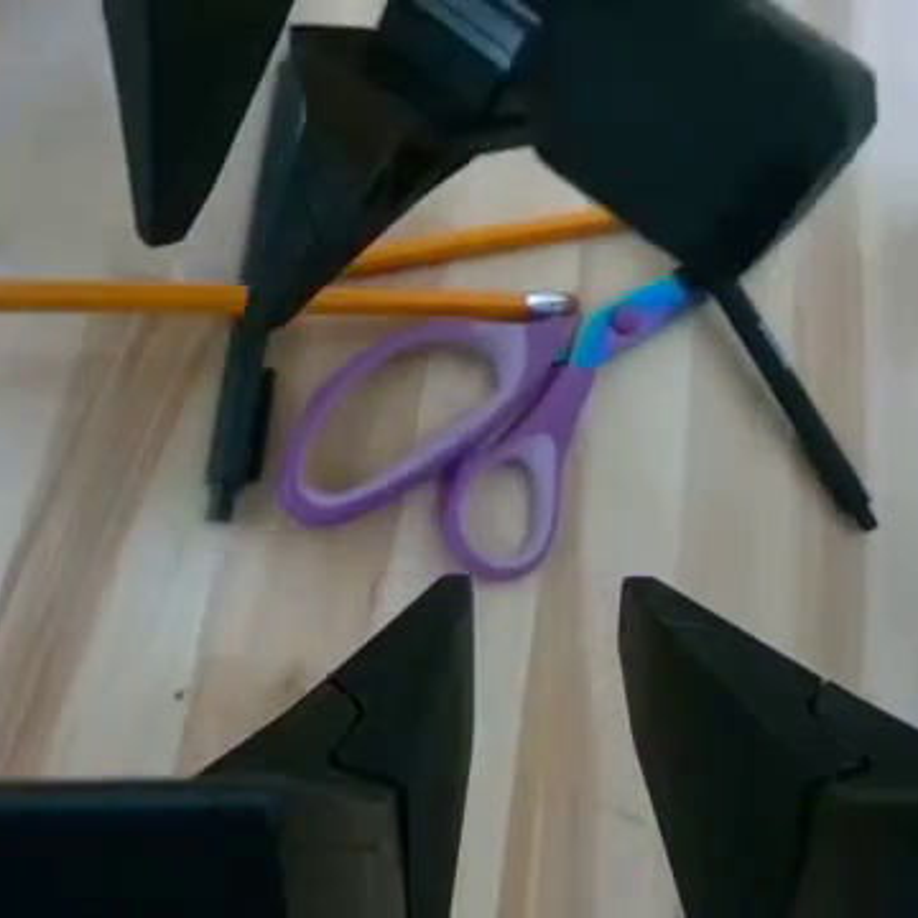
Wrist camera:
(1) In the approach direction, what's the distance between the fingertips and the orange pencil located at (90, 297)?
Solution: About 9.0 centimetres
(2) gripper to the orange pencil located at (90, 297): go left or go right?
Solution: Left
